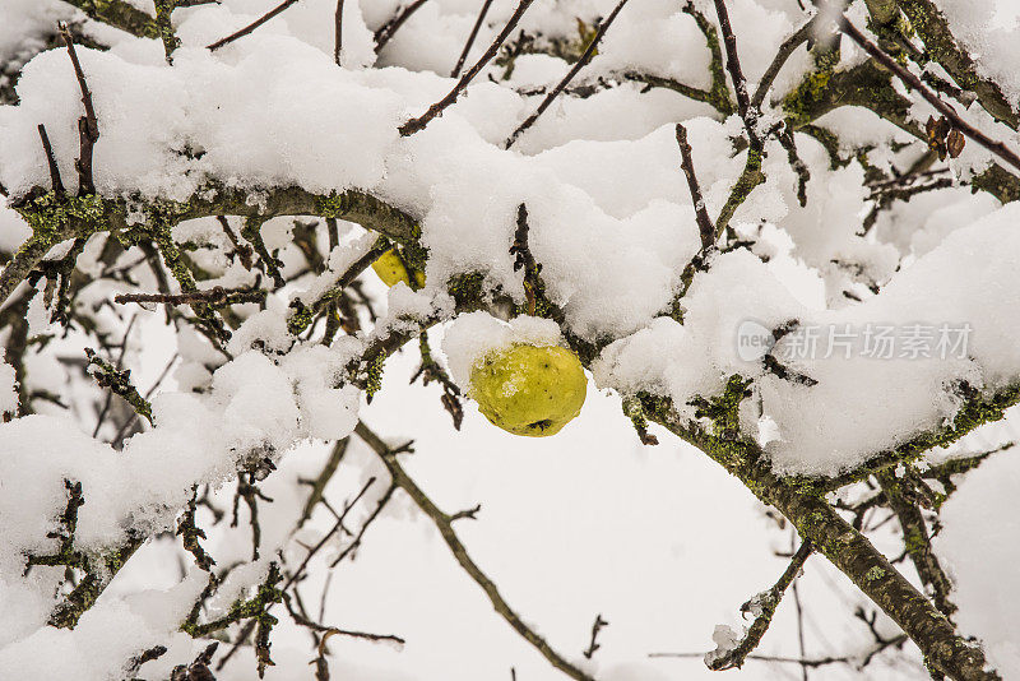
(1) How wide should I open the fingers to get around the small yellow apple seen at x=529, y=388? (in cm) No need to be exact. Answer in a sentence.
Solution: The real width of the small yellow apple seen at x=529, y=388 is roughly 7 cm.
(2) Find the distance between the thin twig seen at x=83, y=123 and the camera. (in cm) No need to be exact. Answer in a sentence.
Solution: The thin twig seen at x=83, y=123 is at a depth of 38 cm.
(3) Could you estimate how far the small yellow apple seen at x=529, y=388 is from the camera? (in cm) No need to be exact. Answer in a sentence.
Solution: The z-distance from the camera to the small yellow apple seen at x=529, y=388 is 44 cm.
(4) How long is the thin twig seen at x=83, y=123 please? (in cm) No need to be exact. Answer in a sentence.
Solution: Tip to tip, the thin twig seen at x=83, y=123 measures about 8 cm.
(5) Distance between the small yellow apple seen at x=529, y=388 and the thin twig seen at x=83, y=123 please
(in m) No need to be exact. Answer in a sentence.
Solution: As the crow flies, the small yellow apple seen at x=529, y=388 to the thin twig seen at x=83, y=123 is 0.26 m.
